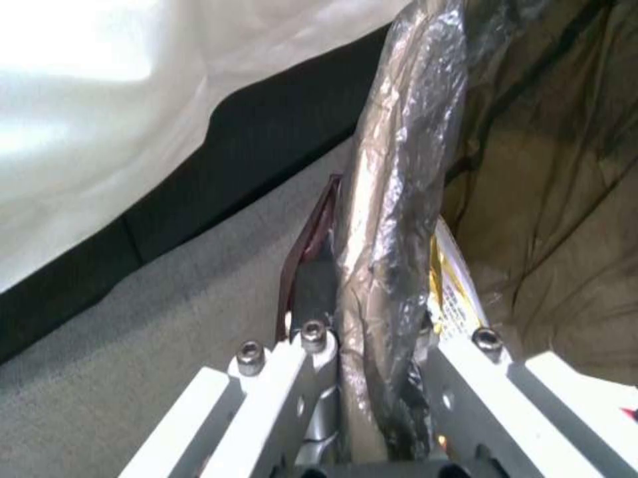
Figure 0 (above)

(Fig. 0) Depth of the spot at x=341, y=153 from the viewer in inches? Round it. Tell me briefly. The spot at x=341, y=153 sits about 15 inches away.
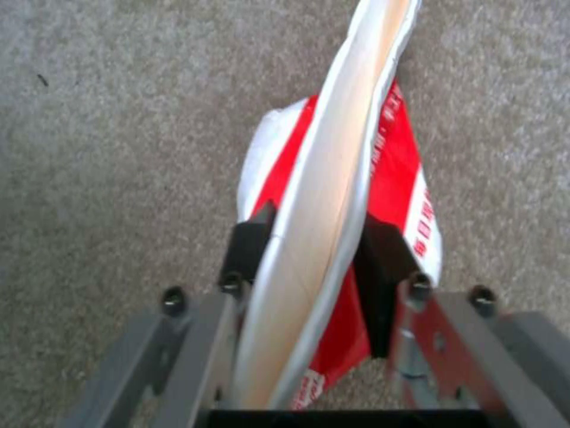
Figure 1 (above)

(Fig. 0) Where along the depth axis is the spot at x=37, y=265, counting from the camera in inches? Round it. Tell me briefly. Its depth is about 6 inches.
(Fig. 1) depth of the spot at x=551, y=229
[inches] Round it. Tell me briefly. Somewhere near 6 inches.
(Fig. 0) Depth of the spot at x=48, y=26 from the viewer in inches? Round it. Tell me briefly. About 4 inches from the camera.
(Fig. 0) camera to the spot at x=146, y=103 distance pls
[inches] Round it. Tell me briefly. 6 inches.
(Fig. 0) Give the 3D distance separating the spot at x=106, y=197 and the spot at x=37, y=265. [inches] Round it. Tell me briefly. Just about 2 inches.
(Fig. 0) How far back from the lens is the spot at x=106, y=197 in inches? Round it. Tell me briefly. Roughly 6 inches.
